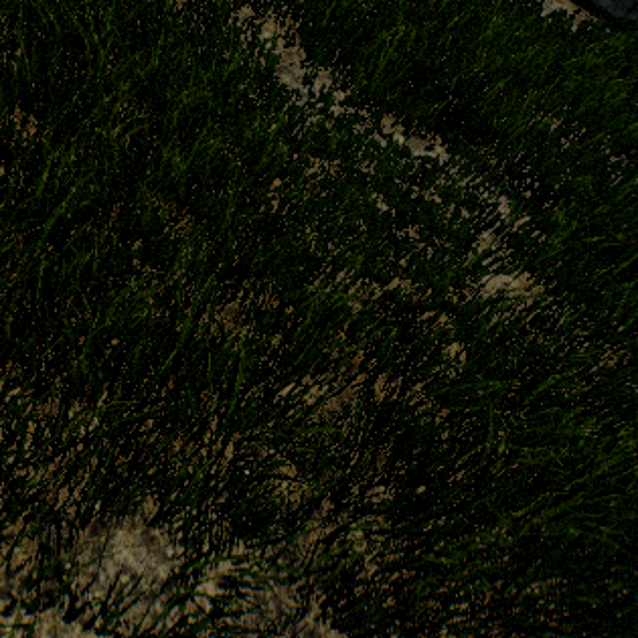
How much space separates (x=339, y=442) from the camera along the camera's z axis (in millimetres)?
3442

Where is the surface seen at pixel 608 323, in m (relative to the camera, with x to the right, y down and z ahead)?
(2.13, -0.02, 5.00)

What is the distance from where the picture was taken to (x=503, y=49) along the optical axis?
25.6 ft

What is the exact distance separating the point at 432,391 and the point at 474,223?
183 cm

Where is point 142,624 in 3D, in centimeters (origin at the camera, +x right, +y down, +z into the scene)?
(-73, 121, 285)

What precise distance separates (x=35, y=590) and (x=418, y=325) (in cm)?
285

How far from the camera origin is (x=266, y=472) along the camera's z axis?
3.24 m

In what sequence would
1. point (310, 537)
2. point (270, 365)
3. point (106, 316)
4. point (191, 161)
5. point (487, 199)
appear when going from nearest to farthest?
point (106, 316), point (310, 537), point (270, 365), point (191, 161), point (487, 199)

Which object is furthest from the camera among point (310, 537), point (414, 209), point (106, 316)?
point (414, 209)

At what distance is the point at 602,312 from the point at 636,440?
1.48 m

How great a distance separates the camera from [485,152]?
6139 mm

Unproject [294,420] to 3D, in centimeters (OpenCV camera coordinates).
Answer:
(-13, 48, 339)

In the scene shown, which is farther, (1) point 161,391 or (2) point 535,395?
(2) point 535,395

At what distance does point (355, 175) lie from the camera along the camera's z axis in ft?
17.2

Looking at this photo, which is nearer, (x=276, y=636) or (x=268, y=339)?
(x=276, y=636)

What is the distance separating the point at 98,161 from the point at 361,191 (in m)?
2.15

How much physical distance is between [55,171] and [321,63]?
334 cm

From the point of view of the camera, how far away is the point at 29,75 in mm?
3666

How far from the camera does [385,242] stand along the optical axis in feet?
16.2

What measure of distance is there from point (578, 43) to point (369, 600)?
8127 millimetres

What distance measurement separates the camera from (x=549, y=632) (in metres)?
3.43

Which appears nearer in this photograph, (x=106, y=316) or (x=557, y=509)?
(x=106, y=316)

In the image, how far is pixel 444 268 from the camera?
192 inches
